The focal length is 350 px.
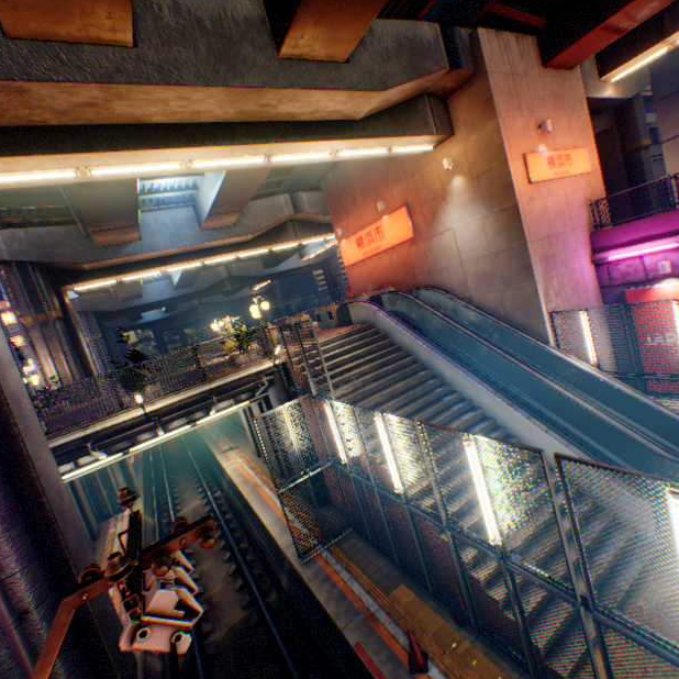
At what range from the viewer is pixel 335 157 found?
1249 centimetres

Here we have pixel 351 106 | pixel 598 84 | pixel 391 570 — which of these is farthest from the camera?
pixel 598 84

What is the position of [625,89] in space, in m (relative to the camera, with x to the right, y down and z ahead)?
(14.58, -12.76, 17.98)

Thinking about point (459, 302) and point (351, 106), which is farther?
point (459, 302)

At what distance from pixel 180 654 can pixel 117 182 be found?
616 inches

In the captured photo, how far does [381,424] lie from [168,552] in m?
5.79

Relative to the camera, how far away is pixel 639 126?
1980 centimetres

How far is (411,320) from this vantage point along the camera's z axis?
15.6 m

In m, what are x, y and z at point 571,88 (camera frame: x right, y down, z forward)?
(9.75, -10.55, 14.78)

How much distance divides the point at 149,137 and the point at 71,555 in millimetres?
9741

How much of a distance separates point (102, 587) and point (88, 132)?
9378mm

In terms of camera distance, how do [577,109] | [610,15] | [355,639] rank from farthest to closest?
[577,109] > [610,15] > [355,639]

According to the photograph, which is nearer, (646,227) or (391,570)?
(391,570)

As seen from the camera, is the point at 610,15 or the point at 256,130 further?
the point at 610,15

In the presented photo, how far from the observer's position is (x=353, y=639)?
27.0 feet

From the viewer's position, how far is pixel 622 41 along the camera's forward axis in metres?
15.5

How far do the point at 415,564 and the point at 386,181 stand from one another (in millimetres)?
16199

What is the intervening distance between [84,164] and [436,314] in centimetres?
1212

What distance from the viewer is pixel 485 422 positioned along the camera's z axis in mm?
10719

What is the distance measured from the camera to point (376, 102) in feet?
35.7

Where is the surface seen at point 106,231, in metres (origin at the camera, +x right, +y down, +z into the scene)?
(-11.26, -5.23, 16.79)

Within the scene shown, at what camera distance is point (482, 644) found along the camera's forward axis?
7.32 m

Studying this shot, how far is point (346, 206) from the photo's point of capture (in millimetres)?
21012
